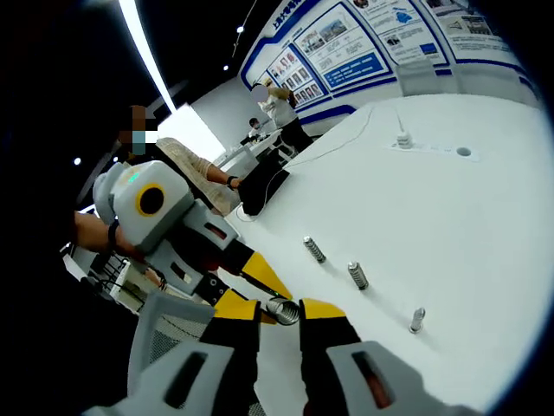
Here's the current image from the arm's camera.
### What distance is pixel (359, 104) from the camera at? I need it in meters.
2.099 meters

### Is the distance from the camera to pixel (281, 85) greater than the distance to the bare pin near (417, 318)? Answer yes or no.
yes

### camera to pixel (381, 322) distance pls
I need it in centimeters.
16.7 centimeters

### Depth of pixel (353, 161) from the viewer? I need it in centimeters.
48.5 centimeters

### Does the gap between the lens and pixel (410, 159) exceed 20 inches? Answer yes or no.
no

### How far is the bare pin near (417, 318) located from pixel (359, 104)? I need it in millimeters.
2794 millimeters

